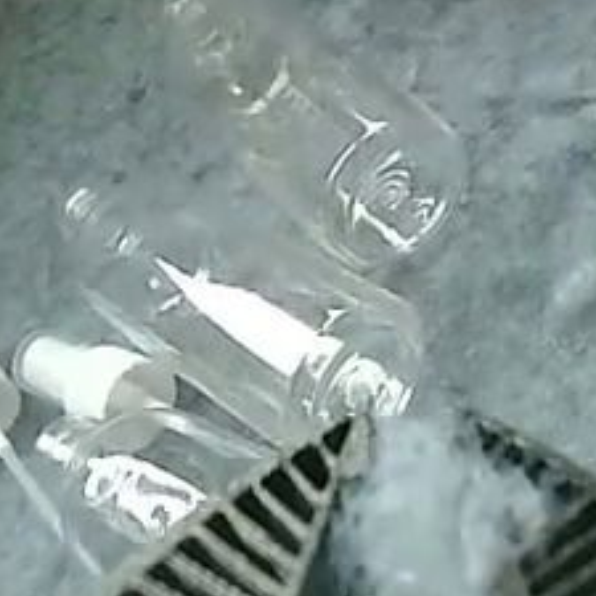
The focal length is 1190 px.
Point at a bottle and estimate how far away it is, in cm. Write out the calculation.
Position in the image: (366, 168)
Edge pixels: (250, 168), (351, 67)
Span in pixels = √((351 − 250)² + (168 − 67)²) = 143 px
True span ≈ 4.0 cm
Depth = focal length × true span ÷ span in pixels = 1190 × 4.0 ÷ 143 = 33.3 cm
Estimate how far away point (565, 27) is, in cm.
31.2
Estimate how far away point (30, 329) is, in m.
0.335
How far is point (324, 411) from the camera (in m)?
0.282
